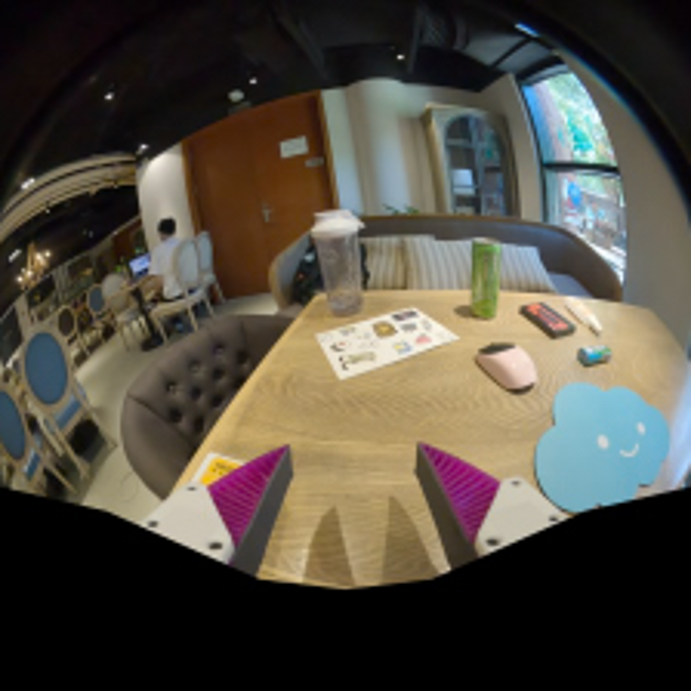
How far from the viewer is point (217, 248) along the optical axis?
3.081 meters

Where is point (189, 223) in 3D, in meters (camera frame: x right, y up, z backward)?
(-2.008, 1.556, -2.776)

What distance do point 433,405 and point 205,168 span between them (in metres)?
3.770

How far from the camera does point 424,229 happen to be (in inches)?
55.82

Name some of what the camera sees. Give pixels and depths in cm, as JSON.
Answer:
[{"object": "white cup", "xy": [337, 260], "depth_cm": 50.4}, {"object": "printed sheet", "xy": [387, 340], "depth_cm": 46.0}, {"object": "wooden table", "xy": [371, 433], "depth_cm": 29.3}, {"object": "pinkish-white mouse", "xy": [510, 368], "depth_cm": 31.3}, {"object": "grey sofa", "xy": [192, 377], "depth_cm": 64.2}, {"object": "green bottle", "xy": [485, 276], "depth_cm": 43.8}]

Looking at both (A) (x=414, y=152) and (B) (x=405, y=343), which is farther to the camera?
(A) (x=414, y=152)

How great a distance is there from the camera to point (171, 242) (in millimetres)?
1888

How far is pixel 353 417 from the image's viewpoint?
12.53 inches

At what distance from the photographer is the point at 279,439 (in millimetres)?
303

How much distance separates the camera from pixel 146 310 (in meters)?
2.161

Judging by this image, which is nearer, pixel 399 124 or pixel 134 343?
pixel 399 124

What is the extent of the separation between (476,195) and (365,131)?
53.46 inches

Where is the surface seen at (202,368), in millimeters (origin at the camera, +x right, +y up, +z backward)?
(-400, -66, -674)

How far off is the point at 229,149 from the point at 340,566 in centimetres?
373.6

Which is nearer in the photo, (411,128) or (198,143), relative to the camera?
(411,128)

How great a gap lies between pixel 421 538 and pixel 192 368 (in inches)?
26.75

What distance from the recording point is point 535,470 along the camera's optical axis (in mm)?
201

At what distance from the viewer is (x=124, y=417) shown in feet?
1.380
